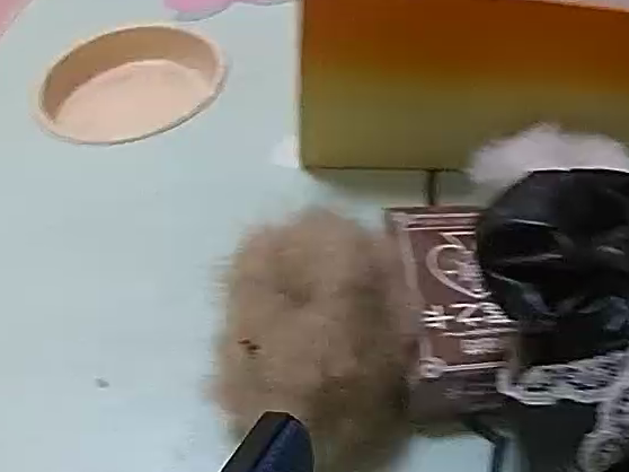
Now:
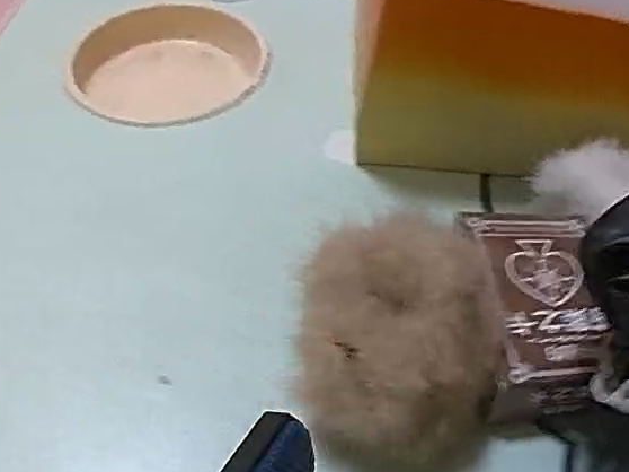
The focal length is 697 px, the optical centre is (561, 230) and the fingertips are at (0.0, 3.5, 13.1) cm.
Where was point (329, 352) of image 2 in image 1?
[236, 350]
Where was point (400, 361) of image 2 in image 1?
[295, 356]
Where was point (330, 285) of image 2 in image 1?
[247, 284]
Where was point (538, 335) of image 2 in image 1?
[455, 329]
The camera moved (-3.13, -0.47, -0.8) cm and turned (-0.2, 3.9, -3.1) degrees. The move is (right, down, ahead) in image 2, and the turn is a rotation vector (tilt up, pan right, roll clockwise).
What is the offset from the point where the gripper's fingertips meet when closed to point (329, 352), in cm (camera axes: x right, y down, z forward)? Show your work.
Same point in image 1: (236, 350)
Lens distortion: too large to triangulate
Estimated depth ≈ 14.0 cm
Right of the camera ≈ -4.9 cm
Down from the camera ≈ 2.6 cm
Offset = (right, down, depth) - fingertips = (-4.9, 2.6, 14.0) - (0.0, 3.5, 13.1) = (-4.9, -0.9, 0.9) cm
Would closing now pinch that exact spot? maybe
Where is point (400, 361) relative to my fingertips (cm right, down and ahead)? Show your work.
Same point in image 1: (295, 356)
Lens distortion: too large to triangulate
Estimated depth ≈ 13.8 cm
Right of the camera ≈ -3.3 cm
Down from the camera ≈ 2.7 cm
Offset = (right, down, depth) - fingertips = (-3.3, 2.7, 13.8) - (0.0, 3.5, 13.1) = (-3.3, -0.8, 0.7) cm
Would closing now pinch that exact spot? maybe
